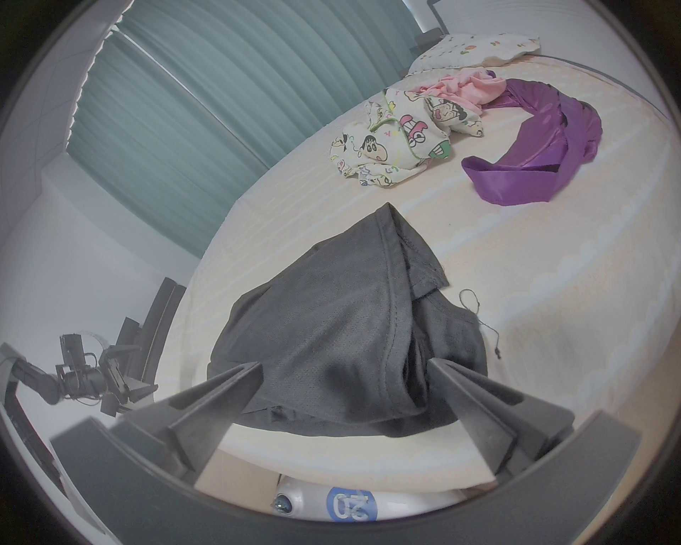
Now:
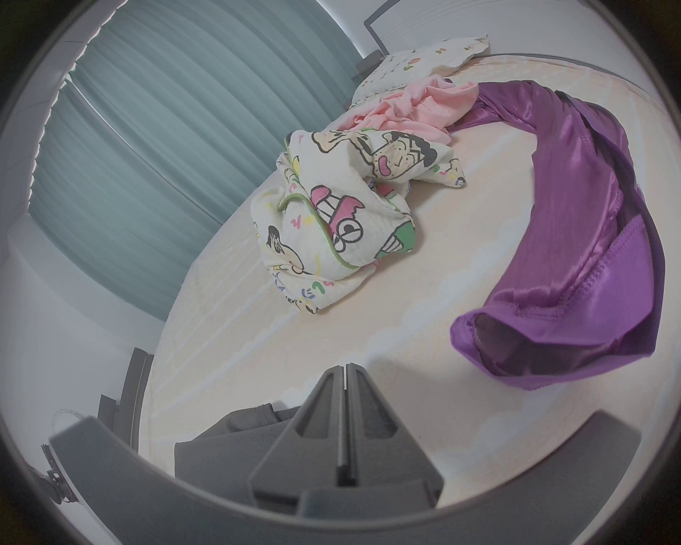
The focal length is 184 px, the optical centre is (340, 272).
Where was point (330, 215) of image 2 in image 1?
[410, 128]
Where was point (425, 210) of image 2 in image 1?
[457, 145]
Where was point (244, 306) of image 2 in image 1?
[321, 200]
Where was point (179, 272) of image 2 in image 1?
[219, 211]
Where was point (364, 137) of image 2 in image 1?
[430, 99]
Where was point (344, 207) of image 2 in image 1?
[418, 126]
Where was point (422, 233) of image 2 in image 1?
[454, 154]
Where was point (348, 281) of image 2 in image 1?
[411, 169]
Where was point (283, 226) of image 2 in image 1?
[377, 136]
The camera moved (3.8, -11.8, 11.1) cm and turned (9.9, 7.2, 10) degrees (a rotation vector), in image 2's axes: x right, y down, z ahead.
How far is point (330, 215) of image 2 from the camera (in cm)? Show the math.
In image 1: (410, 128)
Lens distortion: too large to triangulate
Estimated depth ≈ 10.8 cm
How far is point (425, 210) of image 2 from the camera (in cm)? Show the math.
In image 1: (457, 145)
Lens distortion: too large to triangulate
Estimated depth ≈ 14.7 cm
